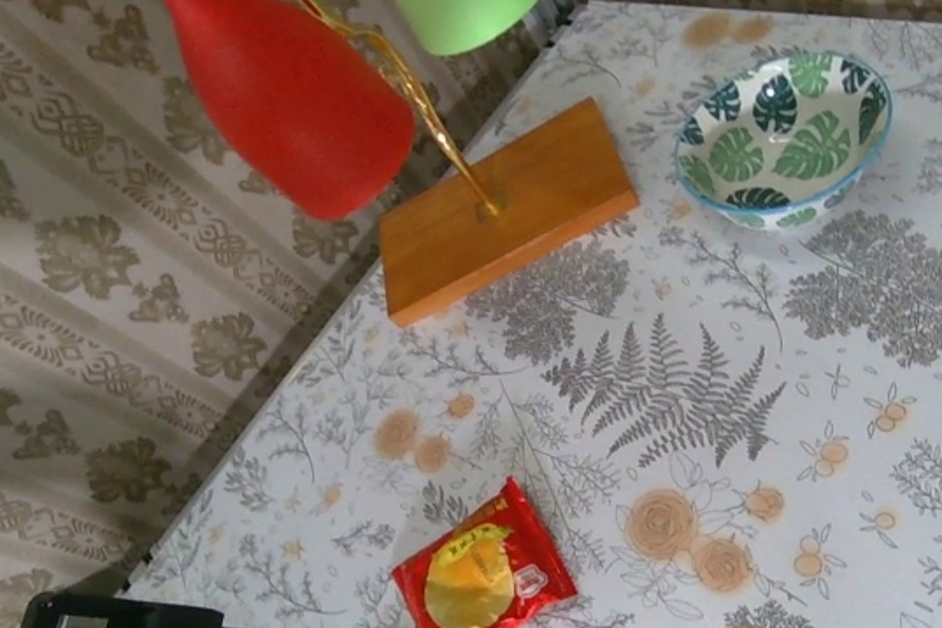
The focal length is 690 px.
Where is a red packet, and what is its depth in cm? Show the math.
Position in the image: (483, 578)
Endpoints: (412, 617), (548, 533)
Span in the image = √((548 - 412)² + (617 - 533)²) = 160 px
True span ≈ 9.9 cm
Distance = focal length · true span / span in the image = 690 · 9.9 / 160 = 42.7 cm
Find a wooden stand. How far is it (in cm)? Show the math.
Position in the image: (509, 204)
Endpoints: (385, 270), (619, 150)
Span in the image = √((619 - 385)² + (270 - 150)²) = 263 px
True span ≈ 21.1 cm
Distance = focal length · true span / span in the image = 690 · 21.1 / 263 = 55.4 cm
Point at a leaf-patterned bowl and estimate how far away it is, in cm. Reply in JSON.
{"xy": [785, 125], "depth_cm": 44.5}
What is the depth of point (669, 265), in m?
0.461
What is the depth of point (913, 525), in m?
0.326
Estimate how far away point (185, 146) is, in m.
0.537
